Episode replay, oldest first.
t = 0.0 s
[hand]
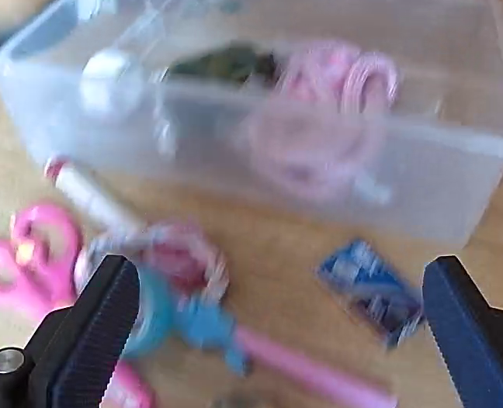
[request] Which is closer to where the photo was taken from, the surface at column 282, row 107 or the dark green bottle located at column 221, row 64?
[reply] surface at column 282, row 107
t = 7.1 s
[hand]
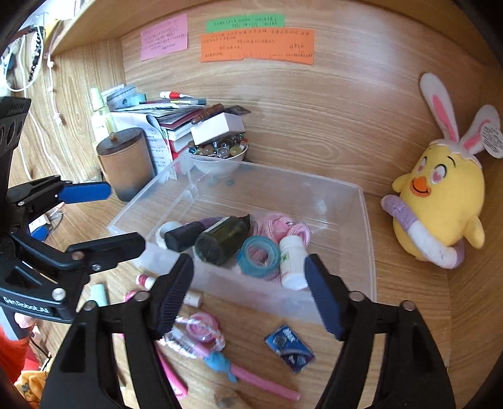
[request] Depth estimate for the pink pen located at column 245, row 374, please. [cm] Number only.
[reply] 12.7
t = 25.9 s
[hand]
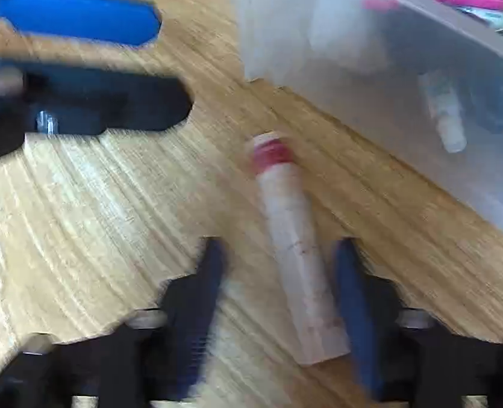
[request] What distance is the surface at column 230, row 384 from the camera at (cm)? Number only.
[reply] 11.3
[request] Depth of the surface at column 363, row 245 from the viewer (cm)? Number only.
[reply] 13.0
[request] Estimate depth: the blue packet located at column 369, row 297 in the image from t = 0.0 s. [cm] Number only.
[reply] 20.1
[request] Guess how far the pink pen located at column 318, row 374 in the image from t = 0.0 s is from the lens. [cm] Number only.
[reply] 18.1
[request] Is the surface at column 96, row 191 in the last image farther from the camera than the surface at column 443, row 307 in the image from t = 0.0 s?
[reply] yes
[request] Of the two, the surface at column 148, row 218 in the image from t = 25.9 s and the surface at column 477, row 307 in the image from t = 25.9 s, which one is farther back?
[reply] surface at column 148, row 218 in the image from t = 25.9 s
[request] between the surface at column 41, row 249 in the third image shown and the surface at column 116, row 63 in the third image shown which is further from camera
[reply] surface at column 116, row 63 in the third image shown
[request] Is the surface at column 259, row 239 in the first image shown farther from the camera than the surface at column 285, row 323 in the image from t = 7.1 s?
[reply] yes
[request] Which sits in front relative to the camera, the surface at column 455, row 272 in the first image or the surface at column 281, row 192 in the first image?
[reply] surface at column 455, row 272 in the first image
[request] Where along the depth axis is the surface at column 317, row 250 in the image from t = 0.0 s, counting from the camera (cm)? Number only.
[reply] 22.7
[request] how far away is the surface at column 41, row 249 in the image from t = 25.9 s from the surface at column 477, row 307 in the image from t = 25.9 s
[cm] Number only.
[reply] 17.2
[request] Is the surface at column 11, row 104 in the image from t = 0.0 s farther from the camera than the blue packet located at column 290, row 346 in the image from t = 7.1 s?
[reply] yes
